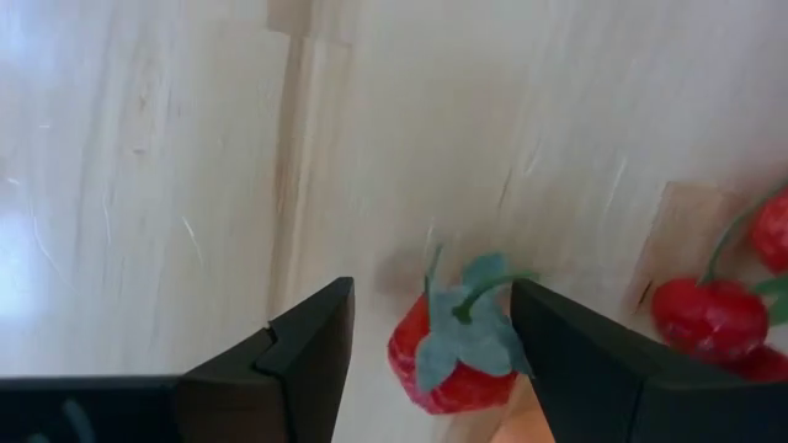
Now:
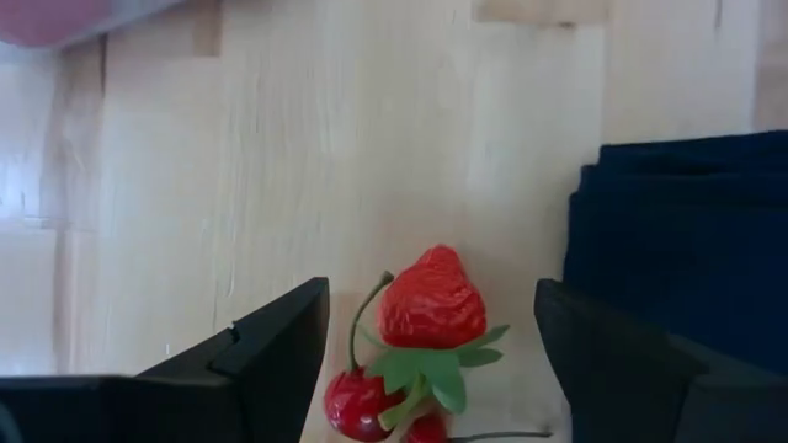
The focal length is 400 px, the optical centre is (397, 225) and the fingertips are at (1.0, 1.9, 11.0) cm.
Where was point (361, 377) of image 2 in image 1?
[725, 294]
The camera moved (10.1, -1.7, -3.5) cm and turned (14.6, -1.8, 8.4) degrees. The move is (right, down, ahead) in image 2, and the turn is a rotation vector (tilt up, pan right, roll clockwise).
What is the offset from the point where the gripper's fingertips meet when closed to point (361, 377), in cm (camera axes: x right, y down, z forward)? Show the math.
In image 1: (725, 294)
Lens distortion: small
With the camera's turn undone = (725, 294) rotated by (-14.6, 1.8, -8.4) degrees = (784, 353)
Parallax in x = 784 - 361 = 423 px
Pixels from centre = 784 - 397 = 387 px
Depth = (focal length * move right - pixels from centre * move ahead) / parallax = (400 * 10.1 - 387 * (-3.5)) / 423 = (4040 - (-1354.5)) / 423 = 5394.5 / 423 = 12.8 cm
Right of the camera = (x - centre x) * depth / focal length = (361 - 397) * 12.8 / 400 = -1.2 cm
Down from the camera = (y - centre y) * depth / focal length = (377 - 225) * 12.8 / 400 = 4.9 cm
From the fingertips = (right, down, depth) - fingertips = (-1.2, 4.9, 12.8) - (1.0, 1.9, 11.0) = (-2.2, 3.0, 1.8) cm
Would the fingertips close on that exact spot? no
